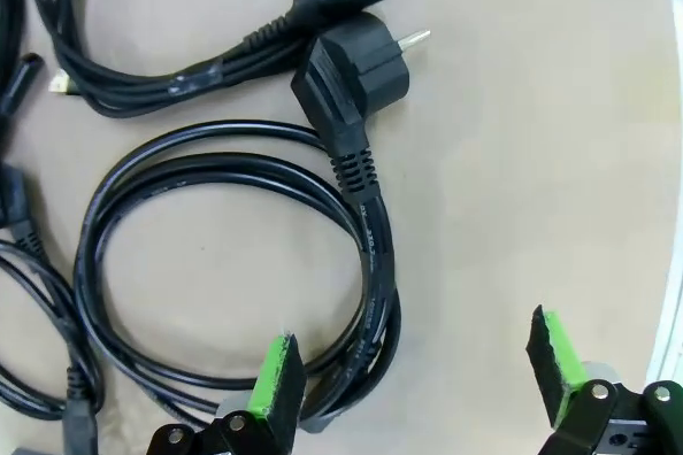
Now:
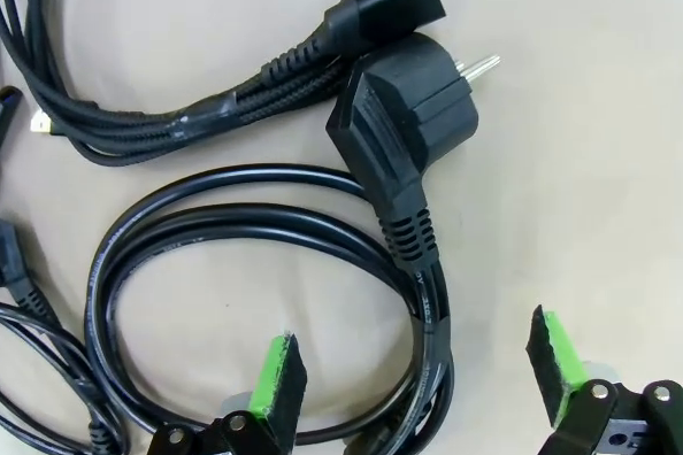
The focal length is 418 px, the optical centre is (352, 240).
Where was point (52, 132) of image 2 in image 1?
[67, 92]
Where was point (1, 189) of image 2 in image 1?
[15, 141]
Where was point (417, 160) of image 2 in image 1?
[360, 106]
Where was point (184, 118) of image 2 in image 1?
[180, 78]
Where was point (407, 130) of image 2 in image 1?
[351, 81]
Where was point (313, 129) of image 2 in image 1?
[282, 93]
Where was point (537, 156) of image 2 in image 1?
[470, 120]
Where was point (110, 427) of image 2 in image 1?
[88, 373]
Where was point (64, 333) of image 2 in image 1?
[55, 273]
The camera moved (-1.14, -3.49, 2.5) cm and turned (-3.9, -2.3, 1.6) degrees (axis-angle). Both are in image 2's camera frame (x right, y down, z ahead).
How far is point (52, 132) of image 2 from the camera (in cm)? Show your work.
Same point in image 1: (67, 92)
Lens distortion: too large to triangulate
Estimated depth ≈ 13.5 cm
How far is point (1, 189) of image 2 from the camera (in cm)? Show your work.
Same point in image 1: (15, 141)
Lens distortion: too large to triangulate
Estimated depth ≈ 14.8 cm
